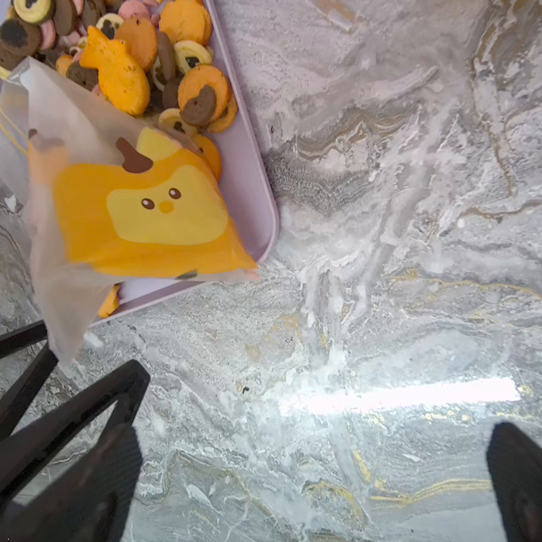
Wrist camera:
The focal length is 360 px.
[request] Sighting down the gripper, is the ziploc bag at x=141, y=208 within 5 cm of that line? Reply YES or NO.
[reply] NO.
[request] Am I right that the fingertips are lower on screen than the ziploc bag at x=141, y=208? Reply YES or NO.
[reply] YES.
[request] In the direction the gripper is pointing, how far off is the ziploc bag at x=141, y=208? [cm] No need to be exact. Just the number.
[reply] 12
